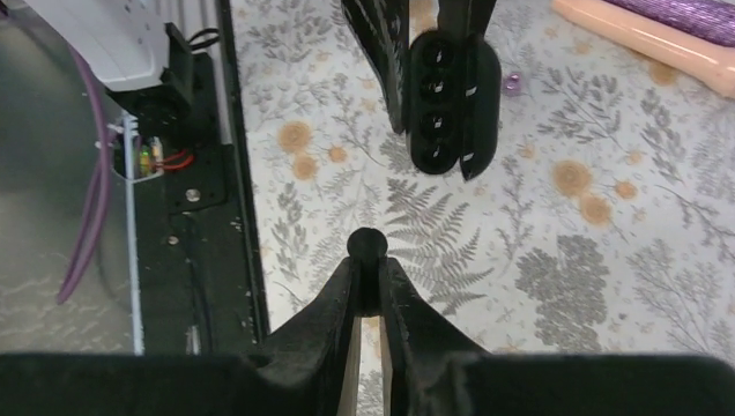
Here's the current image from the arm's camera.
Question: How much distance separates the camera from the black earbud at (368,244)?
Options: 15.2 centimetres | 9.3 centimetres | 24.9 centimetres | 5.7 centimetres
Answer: 15.2 centimetres

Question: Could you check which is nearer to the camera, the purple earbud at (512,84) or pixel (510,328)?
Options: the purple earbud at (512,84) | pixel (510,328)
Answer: pixel (510,328)

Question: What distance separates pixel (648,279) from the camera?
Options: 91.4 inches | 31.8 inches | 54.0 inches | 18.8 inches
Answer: 18.8 inches

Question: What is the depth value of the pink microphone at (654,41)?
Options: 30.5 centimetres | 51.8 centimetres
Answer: 51.8 centimetres

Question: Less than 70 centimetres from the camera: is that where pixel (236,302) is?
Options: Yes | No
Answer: Yes

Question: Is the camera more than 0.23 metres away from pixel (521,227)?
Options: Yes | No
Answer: Yes

